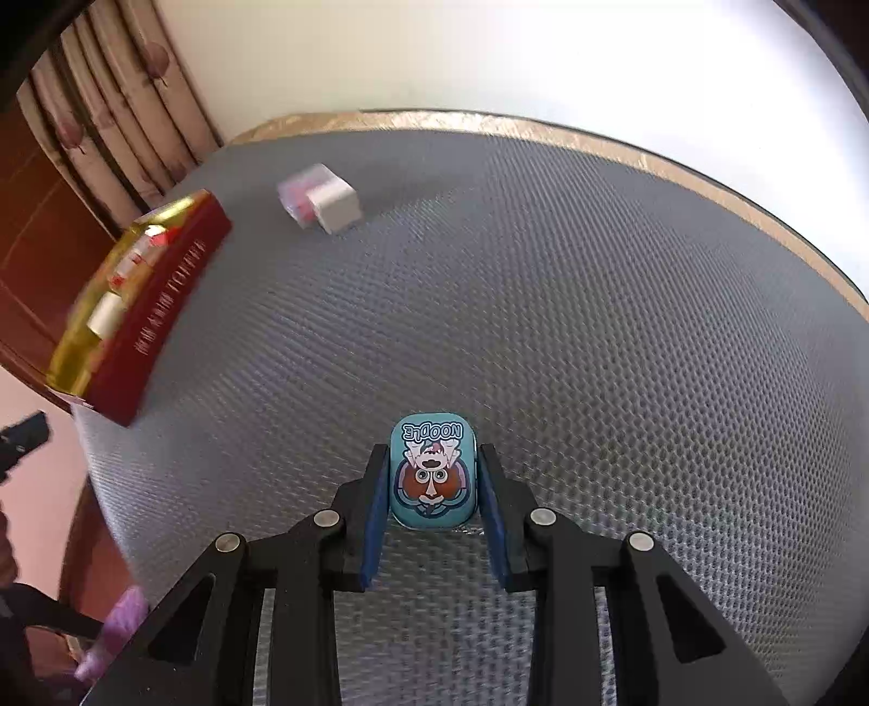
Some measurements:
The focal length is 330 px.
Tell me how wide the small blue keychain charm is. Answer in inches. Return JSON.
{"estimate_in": 1.0}
